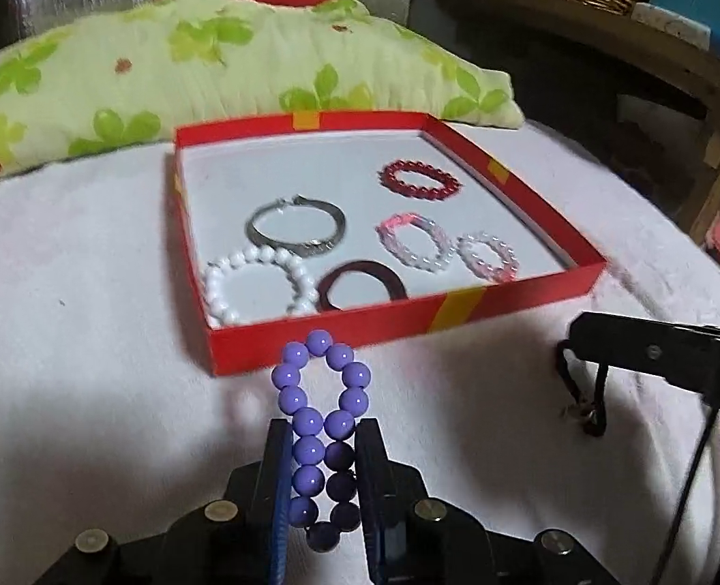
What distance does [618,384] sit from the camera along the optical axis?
0.707ft

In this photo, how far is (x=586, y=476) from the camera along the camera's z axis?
0.557 ft

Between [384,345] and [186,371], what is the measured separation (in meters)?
0.099

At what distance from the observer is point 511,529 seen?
5.84 inches

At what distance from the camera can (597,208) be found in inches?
16.29

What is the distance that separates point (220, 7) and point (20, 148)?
378mm

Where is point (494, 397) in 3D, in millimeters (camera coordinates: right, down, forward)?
(68, 51, 197)

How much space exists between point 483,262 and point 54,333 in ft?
0.879

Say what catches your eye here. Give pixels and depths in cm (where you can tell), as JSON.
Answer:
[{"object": "red tray", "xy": [408, 320], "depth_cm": 20.5}, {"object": "purple bead bracelet", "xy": [323, 436]}]

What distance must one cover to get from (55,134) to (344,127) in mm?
300

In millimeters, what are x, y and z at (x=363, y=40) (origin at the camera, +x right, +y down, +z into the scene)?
(12, -303, 438)

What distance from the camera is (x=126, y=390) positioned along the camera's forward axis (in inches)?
6.70

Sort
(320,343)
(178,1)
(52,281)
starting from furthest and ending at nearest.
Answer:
(178,1), (52,281), (320,343)

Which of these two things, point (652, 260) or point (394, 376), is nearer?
point (394, 376)

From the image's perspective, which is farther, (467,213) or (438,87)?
(438,87)

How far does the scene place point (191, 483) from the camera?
144 millimetres

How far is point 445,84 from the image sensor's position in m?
0.488

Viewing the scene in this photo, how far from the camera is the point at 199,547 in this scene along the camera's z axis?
0.062m
